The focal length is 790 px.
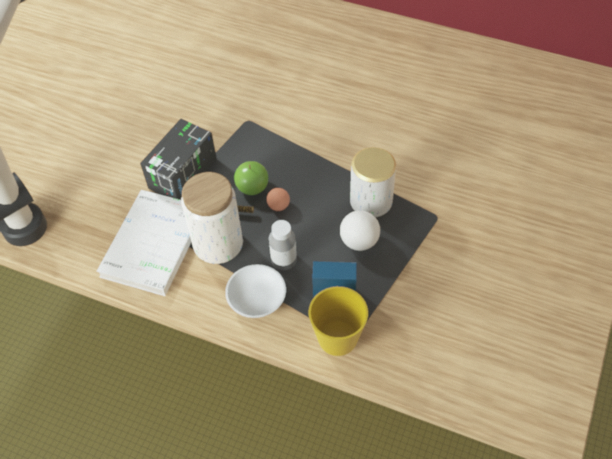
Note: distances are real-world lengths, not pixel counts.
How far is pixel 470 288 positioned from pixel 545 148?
0.34m

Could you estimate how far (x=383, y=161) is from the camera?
4.308ft

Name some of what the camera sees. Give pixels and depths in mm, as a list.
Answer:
- bowl (255, 291): 1305 mm
- box (333, 275): 1227 mm
- cup (338, 319): 1266 mm
- book (148, 245): 1341 mm

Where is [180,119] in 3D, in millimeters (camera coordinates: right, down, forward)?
(-225, -197, 1422)

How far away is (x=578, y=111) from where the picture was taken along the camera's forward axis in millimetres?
1510

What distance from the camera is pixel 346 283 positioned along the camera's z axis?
1235 mm

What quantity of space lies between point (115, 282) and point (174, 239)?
0.12 metres

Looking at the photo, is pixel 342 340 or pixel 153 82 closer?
pixel 342 340

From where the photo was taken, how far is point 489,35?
1623 millimetres

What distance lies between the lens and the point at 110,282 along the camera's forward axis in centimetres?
132.7

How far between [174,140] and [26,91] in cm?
39.1

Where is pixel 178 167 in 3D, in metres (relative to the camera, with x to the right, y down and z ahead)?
(-0.219, -0.106, 1.361)

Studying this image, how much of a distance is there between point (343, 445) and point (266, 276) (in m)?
0.85

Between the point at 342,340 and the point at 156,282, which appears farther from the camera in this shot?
the point at 156,282

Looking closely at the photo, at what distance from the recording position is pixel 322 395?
6.828 ft

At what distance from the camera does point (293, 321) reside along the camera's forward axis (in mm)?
1278

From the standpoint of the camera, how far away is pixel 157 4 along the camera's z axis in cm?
171.0

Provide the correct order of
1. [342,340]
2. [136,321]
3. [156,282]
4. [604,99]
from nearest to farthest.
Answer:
[342,340], [156,282], [604,99], [136,321]
